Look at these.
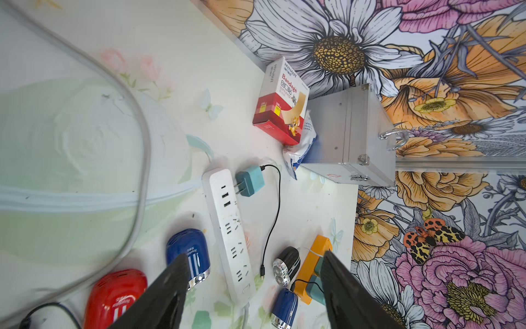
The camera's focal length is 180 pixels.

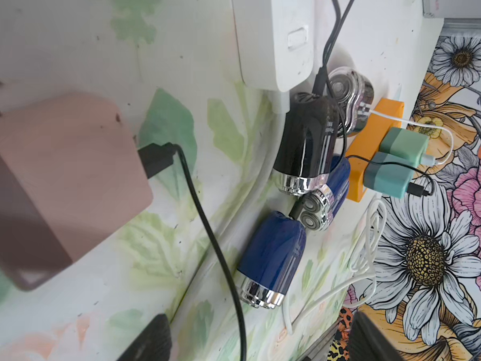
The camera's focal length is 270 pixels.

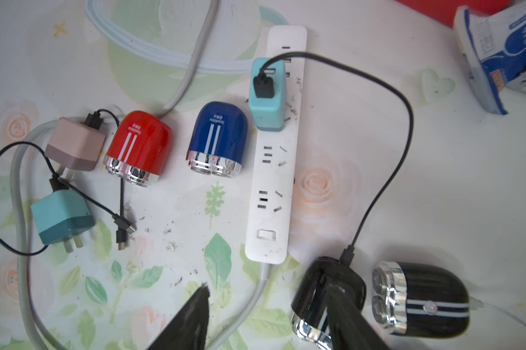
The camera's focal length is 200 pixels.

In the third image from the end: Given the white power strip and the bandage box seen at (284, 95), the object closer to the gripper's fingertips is the white power strip.
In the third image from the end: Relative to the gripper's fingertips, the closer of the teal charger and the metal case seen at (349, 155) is the teal charger.
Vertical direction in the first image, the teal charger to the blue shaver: down.
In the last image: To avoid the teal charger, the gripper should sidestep right.
